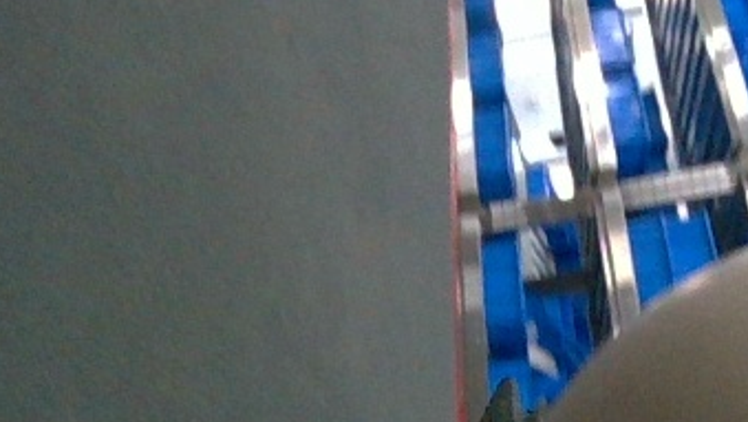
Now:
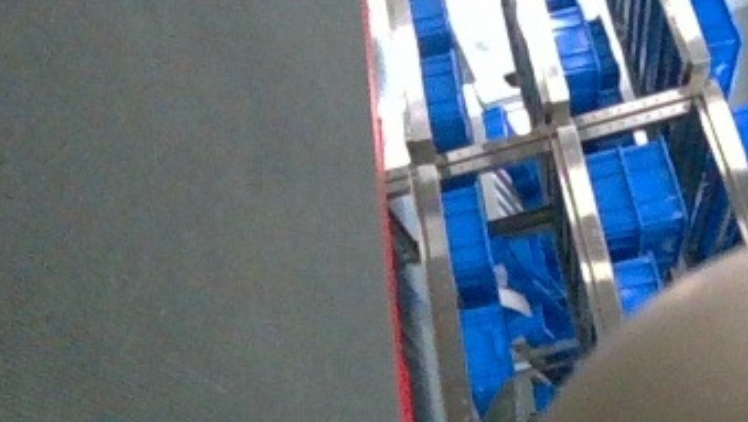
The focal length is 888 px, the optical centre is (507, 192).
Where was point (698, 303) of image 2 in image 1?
on the gripper
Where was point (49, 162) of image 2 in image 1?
[214, 173]
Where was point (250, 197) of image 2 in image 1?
[352, 225]
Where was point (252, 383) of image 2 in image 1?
[344, 397]
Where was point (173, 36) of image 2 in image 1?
[305, 72]
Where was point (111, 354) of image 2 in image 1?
[246, 351]
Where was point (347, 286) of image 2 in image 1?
[420, 319]
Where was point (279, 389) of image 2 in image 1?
[363, 407]
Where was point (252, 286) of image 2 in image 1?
[349, 307]
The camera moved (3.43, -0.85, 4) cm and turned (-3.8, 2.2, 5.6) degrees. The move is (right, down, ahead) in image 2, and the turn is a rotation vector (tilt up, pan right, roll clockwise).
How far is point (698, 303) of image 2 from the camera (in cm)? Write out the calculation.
Match in image 1: it moves with the camera, so can't triangulate
Estimated depth ≈ 8.3 cm
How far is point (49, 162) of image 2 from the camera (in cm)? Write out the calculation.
Match in image 1: (214, 173)
Lens distortion: small
Corrected for the turn = (214, 173) rotated by (3.8, -2.2, -5.6) degrees = (172, 144)
Disparity in x = 172 − 49 = 123 px
Pixels from centre = 172 − 507 = -335 px
Depth = (focal length × move right − pixels from centre × move ahead) ÷ disparity = (888 × 3.43 − (-335) × 4) ÷ 123 = (3045.84 − (-1340)) ÷ 123 = 4385.84 ÷ 123 = 35.7 cm
